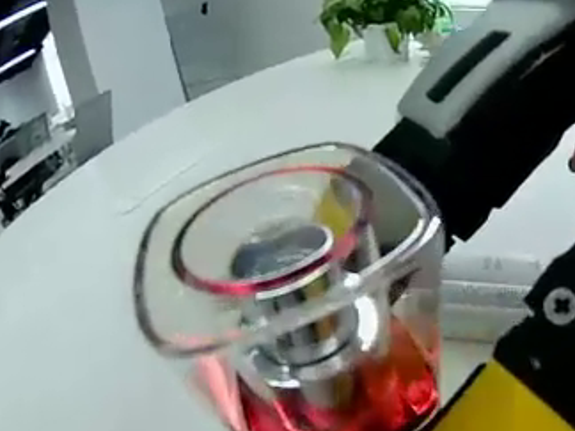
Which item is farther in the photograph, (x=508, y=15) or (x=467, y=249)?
(x=467, y=249)

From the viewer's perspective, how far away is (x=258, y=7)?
2937 millimetres

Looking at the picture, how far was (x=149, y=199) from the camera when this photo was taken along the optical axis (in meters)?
0.550

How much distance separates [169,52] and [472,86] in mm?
3388

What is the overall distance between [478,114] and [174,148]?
2.481 feet

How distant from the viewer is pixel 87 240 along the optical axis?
50.7cm

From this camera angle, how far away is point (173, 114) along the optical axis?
1146 millimetres

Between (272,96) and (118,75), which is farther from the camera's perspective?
(118,75)

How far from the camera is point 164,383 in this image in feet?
0.791

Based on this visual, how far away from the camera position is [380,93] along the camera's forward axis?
74.0cm

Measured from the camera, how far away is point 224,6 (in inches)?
122.14

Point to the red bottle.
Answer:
(309, 348)

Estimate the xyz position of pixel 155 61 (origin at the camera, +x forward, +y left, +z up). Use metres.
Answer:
(2.859, 1.165, 1.327)

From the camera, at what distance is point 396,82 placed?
2.631 feet

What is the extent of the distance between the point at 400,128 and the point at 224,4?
12.038 feet

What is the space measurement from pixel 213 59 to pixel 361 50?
2.523 m

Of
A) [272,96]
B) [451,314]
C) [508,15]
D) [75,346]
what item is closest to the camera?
[508,15]

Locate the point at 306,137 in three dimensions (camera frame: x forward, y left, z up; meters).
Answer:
(0.580, -0.025, 0.122)
